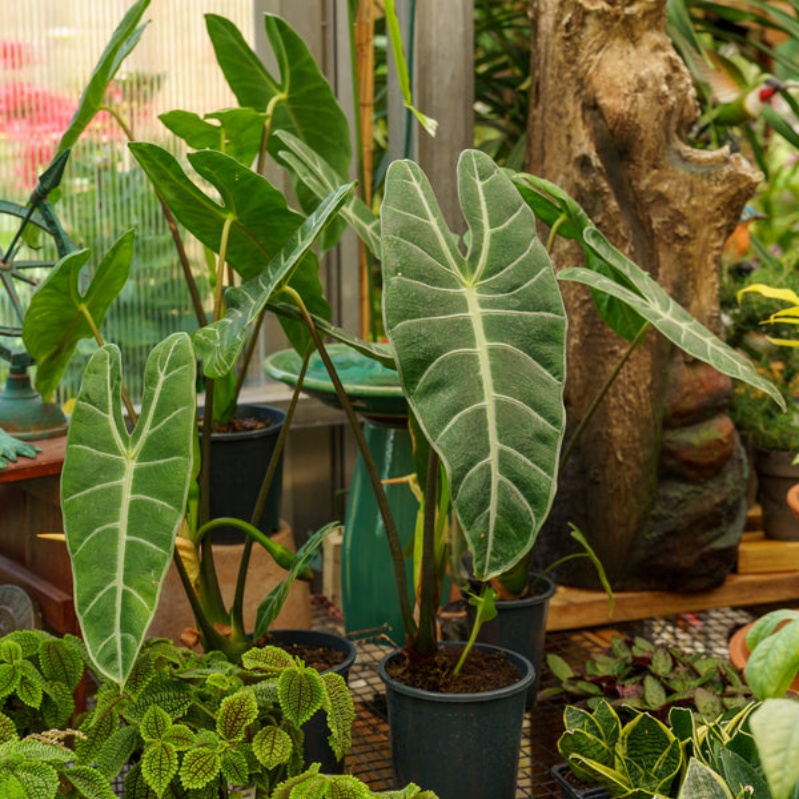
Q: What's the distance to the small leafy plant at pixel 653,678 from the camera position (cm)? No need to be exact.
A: About 180 cm
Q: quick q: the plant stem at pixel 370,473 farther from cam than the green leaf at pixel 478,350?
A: Yes
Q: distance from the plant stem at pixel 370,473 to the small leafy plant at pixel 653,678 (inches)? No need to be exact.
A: About 17 in
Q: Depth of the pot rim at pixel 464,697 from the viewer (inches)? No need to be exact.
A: About 62 in
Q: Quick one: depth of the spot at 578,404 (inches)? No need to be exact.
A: About 88 in
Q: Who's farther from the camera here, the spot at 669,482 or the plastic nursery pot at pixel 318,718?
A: The spot at 669,482
